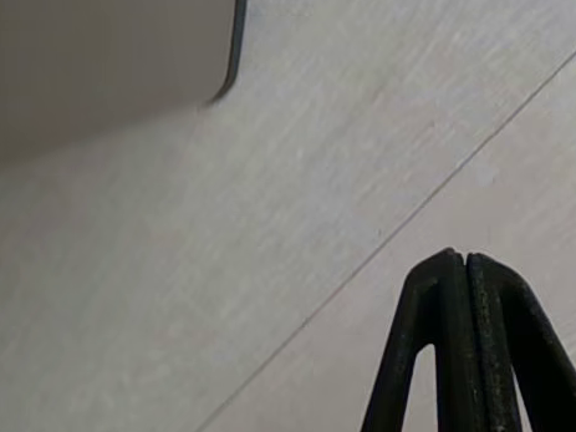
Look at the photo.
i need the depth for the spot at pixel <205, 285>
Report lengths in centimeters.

around 52.2 cm

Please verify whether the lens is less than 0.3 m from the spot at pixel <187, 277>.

no

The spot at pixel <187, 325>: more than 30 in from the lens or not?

no

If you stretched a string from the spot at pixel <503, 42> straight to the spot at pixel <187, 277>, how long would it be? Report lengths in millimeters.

around 238 mm

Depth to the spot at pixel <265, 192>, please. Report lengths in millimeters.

around 498 mm

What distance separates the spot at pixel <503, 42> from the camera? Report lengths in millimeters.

around 447 mm

